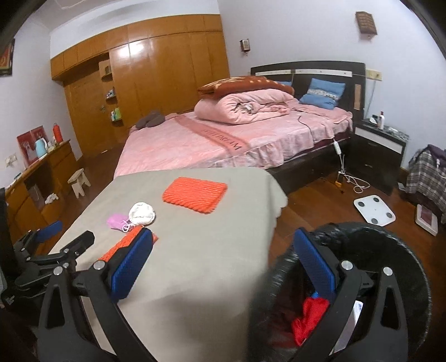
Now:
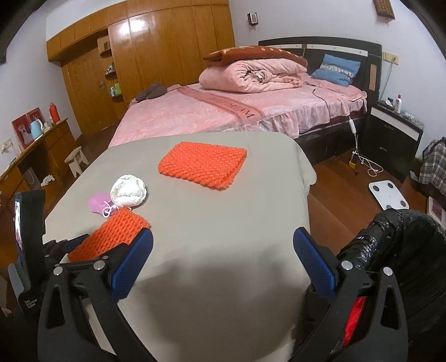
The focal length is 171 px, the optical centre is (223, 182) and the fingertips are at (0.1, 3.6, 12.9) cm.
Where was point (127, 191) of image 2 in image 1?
[141, 214]
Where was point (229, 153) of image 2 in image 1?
[213, 186]
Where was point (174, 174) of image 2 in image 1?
[174, 202]
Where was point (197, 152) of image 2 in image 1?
[190, 186]
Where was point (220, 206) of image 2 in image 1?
[206, 225]
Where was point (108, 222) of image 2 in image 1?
[127, 236]
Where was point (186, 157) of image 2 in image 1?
[183, 189]
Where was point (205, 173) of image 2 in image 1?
[196, 201]
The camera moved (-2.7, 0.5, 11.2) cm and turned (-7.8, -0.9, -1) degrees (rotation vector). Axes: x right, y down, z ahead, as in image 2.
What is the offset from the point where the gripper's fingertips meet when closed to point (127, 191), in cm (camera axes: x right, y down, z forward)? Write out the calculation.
Match in image 1: (141, 214)
Lens distortion: noticeable, but triangulation still works here
Without the rotation = (141, 214) rotated by (7.8, 0.9, 1) degrees = (145, 189)
Shift in x = 145 − 127 = 18 px
Pixels from centre = 145 − 223 = -78 px
Depth = (focal length × move right − pixels from centre × move ahead) ÷ shift = (171 × (-2.7) − (-78) × 11.2) ÷ 18 = (-461.7 − (-873.6)) ÷ 18 = 411.9 ÷ 18 = 22.9 cm
Right of the camera ≈ -14.5 cm
Down from the camera ≈ 1.3 cm
From the fingertips = (right, down, depth) − fingertips = (-14.5, 1.3, 22.9) − (0.1, 3.6, 12.9) = (-14.6, -2.3, 10.0) cm
Would the fingertips close on that exact spot? no
